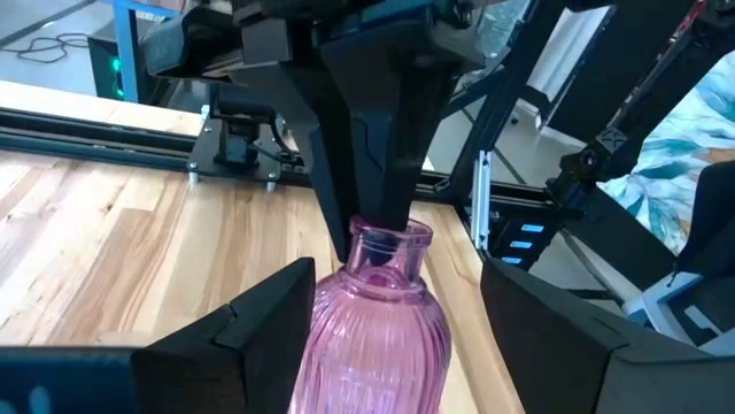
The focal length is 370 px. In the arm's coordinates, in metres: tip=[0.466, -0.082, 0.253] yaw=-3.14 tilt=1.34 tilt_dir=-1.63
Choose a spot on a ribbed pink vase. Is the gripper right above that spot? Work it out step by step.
Ribbed pink vase: at (379, 345)
Where the gripper would land: (388, 314)
Gap right in the picture ≈ -0.002 m
Gap up in the picture ≈ -0.008 m
Picture right, in the arm's axes = (cos(yaw), sin(yaw)) = (cos(-3.14), sin(-3.14)) = (-1.000, -0.002)
Picture up, in the arm's axes = (-sin(yaw), cos(yaw)) = (0.002, -1.000)
Move = gap right × picture right + gap up × picture up = -0.002 × (-1.000, -0.002) + (-0.008) × (0.002, -1.000) = (0.002, 0.008) m
New position = tip + move = (0.466, -0.082) + (0.002, 0.008) = (0.468, -0.074) m
Distance to move = √(0.002² + 0.008²) = 0.008 m
Lined up (within 0.02 m)? 0.008 < 0.02, so yes
